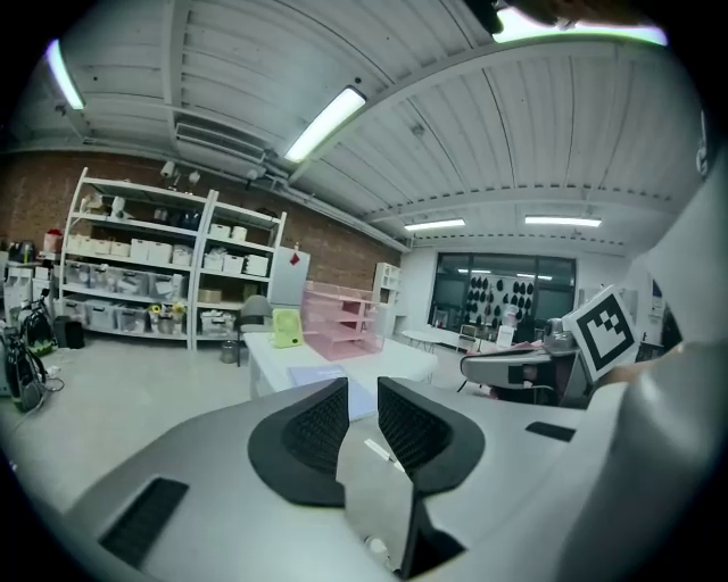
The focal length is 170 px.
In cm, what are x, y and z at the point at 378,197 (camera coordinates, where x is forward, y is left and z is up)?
(304.8, -32.4, 186.5)

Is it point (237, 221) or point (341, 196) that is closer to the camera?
point (237, 221)

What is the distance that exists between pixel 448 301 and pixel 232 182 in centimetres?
539.5

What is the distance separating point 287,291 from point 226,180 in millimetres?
2132

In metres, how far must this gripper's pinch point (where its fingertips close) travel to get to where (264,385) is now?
0.735

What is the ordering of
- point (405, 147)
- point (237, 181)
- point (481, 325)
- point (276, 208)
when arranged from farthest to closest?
point (481, 325) > point (276, 208) > point (237, 181) > point (405, 147)

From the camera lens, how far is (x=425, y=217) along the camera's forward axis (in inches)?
136.99

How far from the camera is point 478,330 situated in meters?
3.691

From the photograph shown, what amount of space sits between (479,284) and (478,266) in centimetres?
48.5

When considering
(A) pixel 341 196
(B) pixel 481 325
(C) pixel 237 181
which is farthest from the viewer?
(B) pixel 481 325

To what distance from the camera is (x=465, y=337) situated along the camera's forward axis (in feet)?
11.744

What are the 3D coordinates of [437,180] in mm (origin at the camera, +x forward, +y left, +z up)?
(2198, -1147, 1721)

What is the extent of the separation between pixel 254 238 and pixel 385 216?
2.563m

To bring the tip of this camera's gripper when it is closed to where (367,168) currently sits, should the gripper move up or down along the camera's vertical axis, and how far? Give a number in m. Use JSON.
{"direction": "up", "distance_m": 1.941}

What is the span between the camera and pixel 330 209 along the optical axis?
9.946 feet

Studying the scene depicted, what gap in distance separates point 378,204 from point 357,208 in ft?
1.812

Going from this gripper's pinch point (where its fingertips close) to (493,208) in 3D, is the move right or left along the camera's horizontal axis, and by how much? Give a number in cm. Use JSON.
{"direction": "right", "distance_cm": 234.7}

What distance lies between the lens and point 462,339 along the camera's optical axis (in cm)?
364.6

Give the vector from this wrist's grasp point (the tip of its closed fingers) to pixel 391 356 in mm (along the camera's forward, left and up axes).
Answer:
(676, -137, -245)

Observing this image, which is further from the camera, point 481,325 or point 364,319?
point 481,325

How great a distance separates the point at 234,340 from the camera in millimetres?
1913

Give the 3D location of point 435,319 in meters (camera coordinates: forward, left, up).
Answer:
(4.539, -2.048, -0.729)

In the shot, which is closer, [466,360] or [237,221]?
[466,360]

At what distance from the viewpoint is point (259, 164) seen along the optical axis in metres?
1.934

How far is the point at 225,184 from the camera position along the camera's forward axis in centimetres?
205.8

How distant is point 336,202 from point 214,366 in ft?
11.810

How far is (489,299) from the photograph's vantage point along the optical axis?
368.2 centimetres
